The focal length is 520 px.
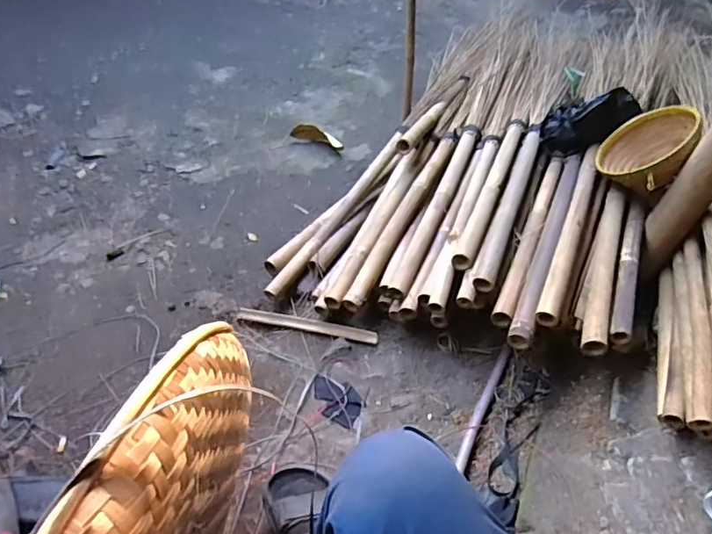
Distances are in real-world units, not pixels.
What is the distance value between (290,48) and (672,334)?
1.654 m

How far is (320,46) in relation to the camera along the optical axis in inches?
79.05

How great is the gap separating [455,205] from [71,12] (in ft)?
5.566

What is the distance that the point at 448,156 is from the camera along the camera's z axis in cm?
125.3

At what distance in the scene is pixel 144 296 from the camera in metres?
1.139

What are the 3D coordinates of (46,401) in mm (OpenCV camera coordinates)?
(-545, 239, 947)

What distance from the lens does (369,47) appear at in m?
2.058

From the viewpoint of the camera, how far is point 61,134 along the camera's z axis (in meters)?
1.504

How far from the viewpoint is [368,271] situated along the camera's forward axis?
1039 mm

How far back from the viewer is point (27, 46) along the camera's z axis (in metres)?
1.788

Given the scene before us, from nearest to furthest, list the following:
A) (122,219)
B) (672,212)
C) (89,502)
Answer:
(89,502), (672,212), (122,219)

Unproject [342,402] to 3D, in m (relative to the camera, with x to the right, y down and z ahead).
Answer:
(-0.022, 0.250, 0.955)

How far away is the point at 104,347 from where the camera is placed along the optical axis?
1.035 meters

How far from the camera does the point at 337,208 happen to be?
123.0 centimetres

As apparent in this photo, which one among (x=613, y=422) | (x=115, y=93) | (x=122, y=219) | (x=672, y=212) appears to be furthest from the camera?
(x=115, y=93)

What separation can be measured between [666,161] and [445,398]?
62.5 cm

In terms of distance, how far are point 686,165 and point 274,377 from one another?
87.3 cm

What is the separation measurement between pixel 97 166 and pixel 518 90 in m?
1.146

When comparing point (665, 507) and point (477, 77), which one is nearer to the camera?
point (665, 507)

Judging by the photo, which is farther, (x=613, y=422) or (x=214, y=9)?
(x=214, y=9)

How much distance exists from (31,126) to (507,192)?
1353mm

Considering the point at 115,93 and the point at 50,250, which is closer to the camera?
the point at 50,250

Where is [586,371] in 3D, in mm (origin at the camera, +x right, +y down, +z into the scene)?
(433, 195, 947)
